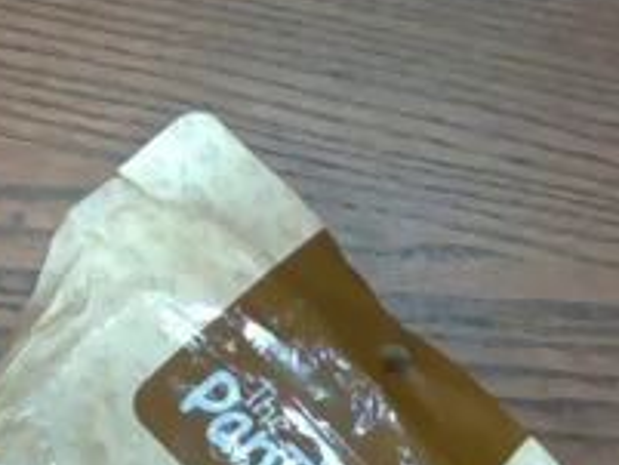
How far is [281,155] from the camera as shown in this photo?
0.862ft

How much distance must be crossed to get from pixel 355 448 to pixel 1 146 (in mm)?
118

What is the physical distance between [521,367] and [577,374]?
0.048ft

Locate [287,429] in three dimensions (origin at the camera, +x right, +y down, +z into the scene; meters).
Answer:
(-0.005, 0.044, 0.221)

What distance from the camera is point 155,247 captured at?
0.730ft

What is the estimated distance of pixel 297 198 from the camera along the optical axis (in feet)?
0.790

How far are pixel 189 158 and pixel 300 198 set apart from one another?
37mm

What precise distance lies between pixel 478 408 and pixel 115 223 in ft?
0.305

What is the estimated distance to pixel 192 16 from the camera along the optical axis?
0.265m

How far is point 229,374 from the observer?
0.720 ft

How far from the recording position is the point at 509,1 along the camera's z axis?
10.88 inches

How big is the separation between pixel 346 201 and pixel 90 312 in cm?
7.9

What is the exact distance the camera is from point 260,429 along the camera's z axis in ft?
0.724

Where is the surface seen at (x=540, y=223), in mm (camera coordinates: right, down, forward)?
(59, -2, 270)

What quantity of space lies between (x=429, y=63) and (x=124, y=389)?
120mm

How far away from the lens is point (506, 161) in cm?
27.1

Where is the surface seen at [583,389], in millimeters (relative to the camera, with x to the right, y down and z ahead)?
(70, 41, 265)

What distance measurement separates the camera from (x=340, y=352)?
225 millimetres
